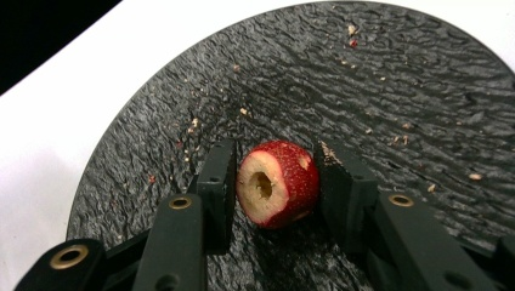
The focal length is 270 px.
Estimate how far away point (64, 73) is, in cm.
32.2
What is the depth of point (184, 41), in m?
0.26
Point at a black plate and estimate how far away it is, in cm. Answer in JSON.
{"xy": [419, 86], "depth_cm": 11.0}
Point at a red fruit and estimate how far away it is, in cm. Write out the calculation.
Pixel: (277, 184)
Opposite edges: (259, 146), (294, 220)
Apparent size = √((294 − 259)² + (220 − 146)²) = 82 px
True size ≈ 2.7 cm
Depth = focal length × true size / apparent size = 270 × 2.7 / 82 = 8.9 cm
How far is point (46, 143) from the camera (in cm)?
24.6
